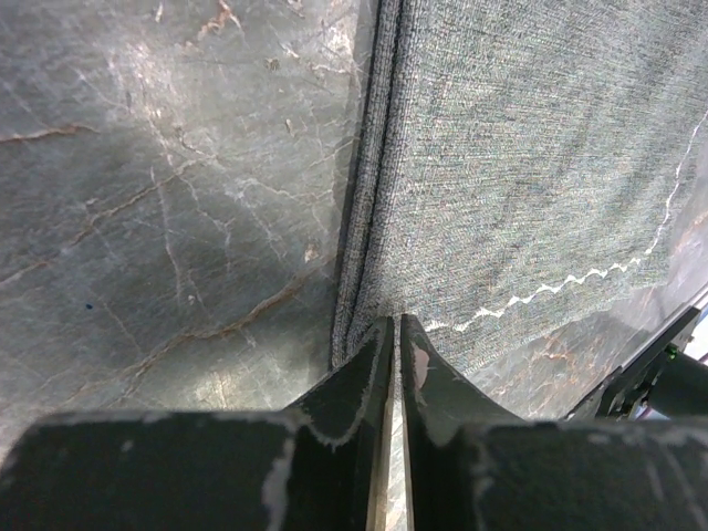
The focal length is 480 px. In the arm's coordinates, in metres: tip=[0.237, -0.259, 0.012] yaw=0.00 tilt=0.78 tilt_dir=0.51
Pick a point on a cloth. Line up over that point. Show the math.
Cloth: pixel (543, 118)
Where the gripper would land: (384, 320)
Error right in the picture ~ 0.068 m
Error up in the picture ~ 0.053 m
Picture right, in the arm's axes = (cos(yaw), sin(yaw)) = (cos(0.00), sin(0.00)) = (1.000, 0.000)
Picture up, in the arm's axes = (-sin(yaw), cos(yaw)) = (0.000, 1.000)
Move = error right * picture right + error up * picture up = 0.068 * (1.000, 0.000) + 0.053 * (0.000, 1.000) = (0.068, 0.053) m
Goal = tip + move = (0.237, -0.259) + (0.068, 0.053) = (0.305, -0.206) m
Length of the move = sqrt(0.068**2 + 0.053**2) = 0.086 m
Lined up already (within 0.02 m)? 0.086 >= 0.02, so no
